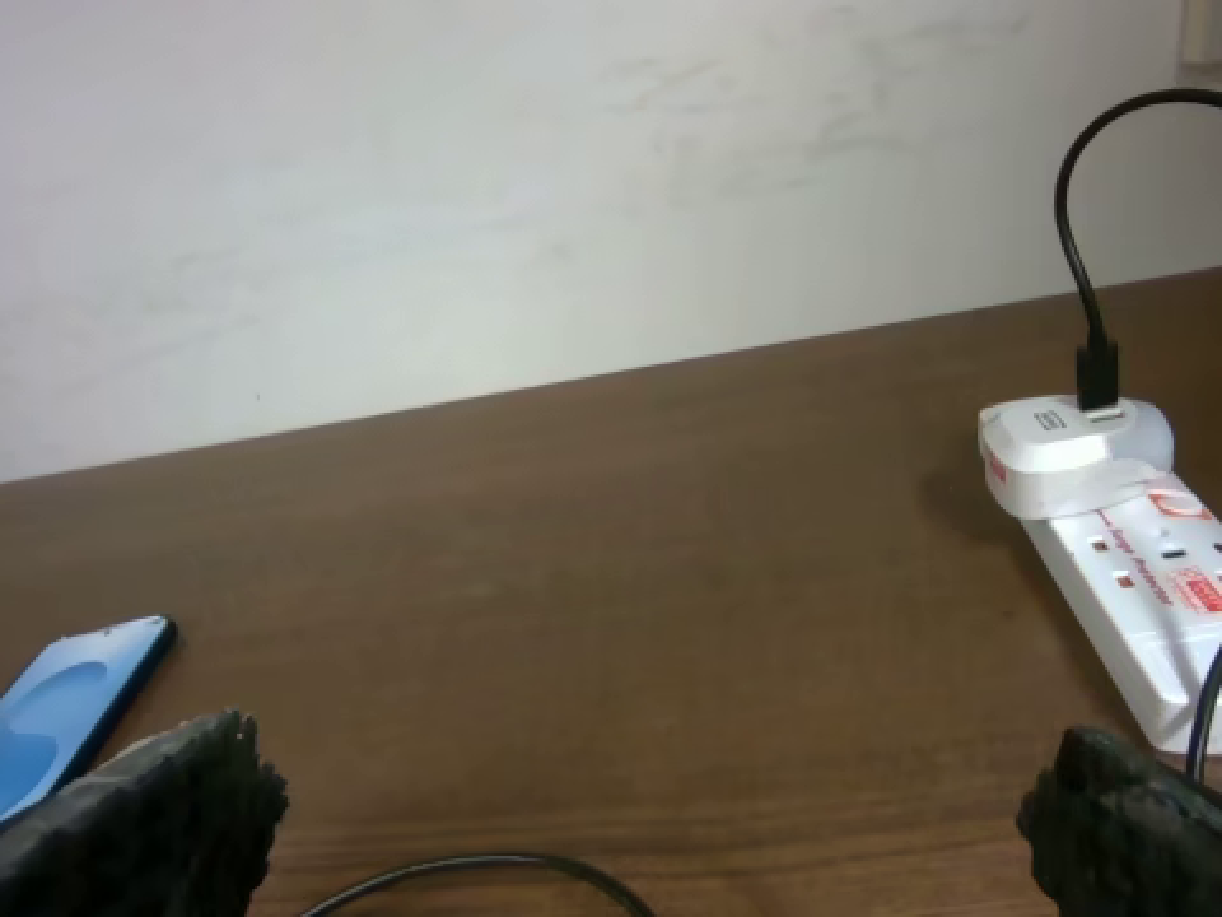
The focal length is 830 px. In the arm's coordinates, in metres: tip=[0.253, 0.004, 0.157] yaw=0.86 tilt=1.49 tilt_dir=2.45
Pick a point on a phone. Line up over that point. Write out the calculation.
Phone: pixel (31, 747)
Spot straight below the gripper: below the image
Gap right in the image ≈ -0.328 m
Gap up in the image ≈ 0.191 m
Image right, in the arm's axes = (cos(yaw), sin(yaw)) = (cos(0.86), sin(0.86)) = (0.652, 0.758)
Image up, in the arm's axes = (-sin(yaw), cos(yaw)) = (-0.758, 0.652)
Move = gap right × image right + gap up × image up = -0.328 × (0.652, 0.758) + 0.191 × (-0.758, 0.652) = (-0.359, -0.124) m
New position = tip + move = (0.253, 0.004) + (-0.359, -0.124) = (-0.106, -0.120) m
Length of the move = √((-0.359)² + (-0.124)²) = 0.380 m
Already lined up (within 0.02 m)? 0.380 ≥ 0.02, so no
